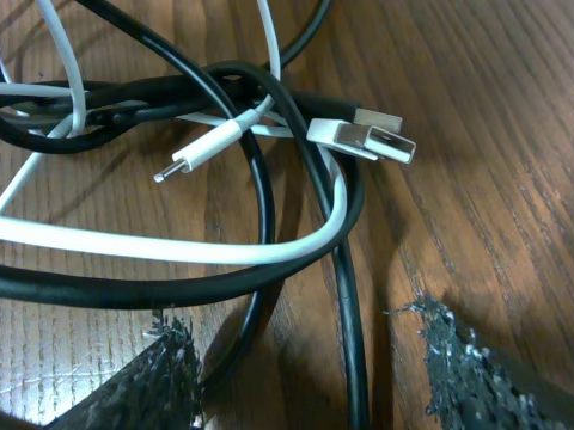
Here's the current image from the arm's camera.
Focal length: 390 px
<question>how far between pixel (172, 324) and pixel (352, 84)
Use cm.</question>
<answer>9.3cm</answer>
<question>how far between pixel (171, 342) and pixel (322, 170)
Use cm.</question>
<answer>5.6cm</answer>
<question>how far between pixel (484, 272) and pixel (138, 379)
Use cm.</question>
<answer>8.7cm</answer>
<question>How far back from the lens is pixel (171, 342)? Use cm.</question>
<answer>8.7cm</answer>
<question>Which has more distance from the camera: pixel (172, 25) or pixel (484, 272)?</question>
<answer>Pixel (172, 25)</answer>
